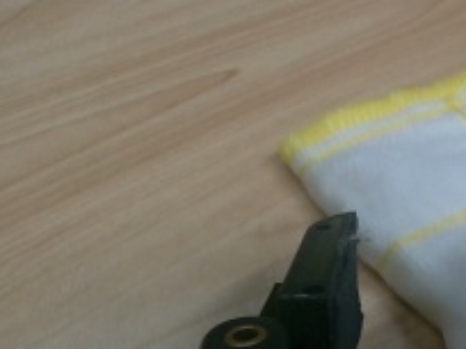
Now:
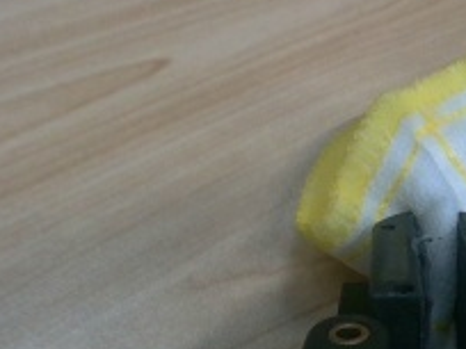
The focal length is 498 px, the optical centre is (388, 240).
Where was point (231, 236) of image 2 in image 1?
[292, 197]
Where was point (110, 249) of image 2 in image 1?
[199, 208]
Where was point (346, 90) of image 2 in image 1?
[380, 86]
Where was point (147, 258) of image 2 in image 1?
[227, 214]
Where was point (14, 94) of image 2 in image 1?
[124, 100]
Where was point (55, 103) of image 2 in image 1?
[154, 105]
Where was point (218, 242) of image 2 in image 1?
[281, 202]
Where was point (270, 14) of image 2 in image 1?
[316, 33]
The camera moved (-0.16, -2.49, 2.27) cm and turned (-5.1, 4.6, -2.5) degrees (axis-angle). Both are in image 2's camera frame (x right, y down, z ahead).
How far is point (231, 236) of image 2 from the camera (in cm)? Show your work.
In image 1: (292, 197)
Lens distortion: small
Corrected for the turn = (292, 197) rotated by (5.1, -4.6, 2.5) degrees = (251, 145)
Parallax in y = 145 - 236 = -91 px
Pixels from centre = 145 - 240 = -95 px
Depth = (focal length × move down - pixels from centre × move ahead) / parallax = (498 × (-2.49) - (-95) × 2.27) / (-91) = (-1240.02 - (-215.65)) / (-91) = -1024.37 / (-91) = 11.3 cm
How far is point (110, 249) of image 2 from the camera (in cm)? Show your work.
In image 1: (199, 208)
Lens distortion: small
Corrected for the turn = (199, 208) rotated by (5.1, -4.6, 2.5) degrees = (152, 152)
Parallax in y = 152 - 249 = -97 px
Pixels from centre = 152 - 240 = -88 px
Depth = (focal length × move down - pixels from centre × move ahead) / parallax = (498 × (-2.49) - (-88) × 2.27) / (-97) = (-1240.02 - (-199.76)) / (-97) = -1040.26 / (-97) = 10.7 cm
